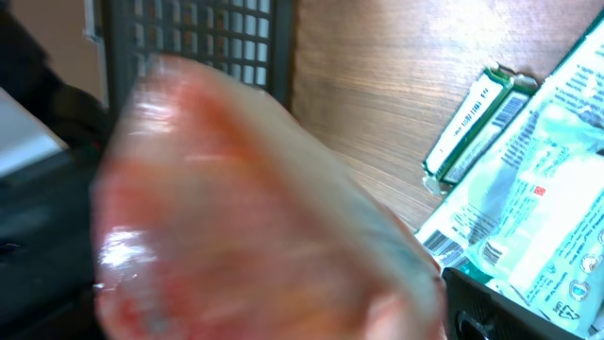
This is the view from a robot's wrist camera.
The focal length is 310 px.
Seen from the gripper's frame, the fingertips reach the printed label at (x=485, y=90) by moving 133mm to the right, 32mm up and 152mm forward.
